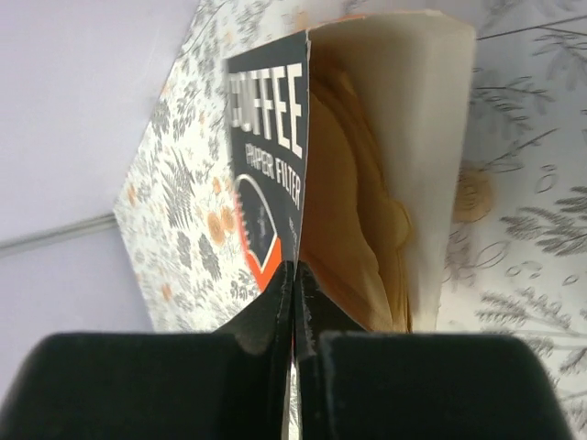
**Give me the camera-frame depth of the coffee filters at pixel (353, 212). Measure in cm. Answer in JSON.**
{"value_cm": 14.2}

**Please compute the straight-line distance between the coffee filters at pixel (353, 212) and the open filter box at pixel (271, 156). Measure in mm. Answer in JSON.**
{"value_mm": 40}

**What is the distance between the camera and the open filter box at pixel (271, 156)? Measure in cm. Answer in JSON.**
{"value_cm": 14.3}

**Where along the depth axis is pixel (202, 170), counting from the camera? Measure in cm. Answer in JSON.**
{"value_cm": 40.1}

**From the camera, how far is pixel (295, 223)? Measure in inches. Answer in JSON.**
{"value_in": 5.2}

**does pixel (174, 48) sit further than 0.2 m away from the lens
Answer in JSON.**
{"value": true}

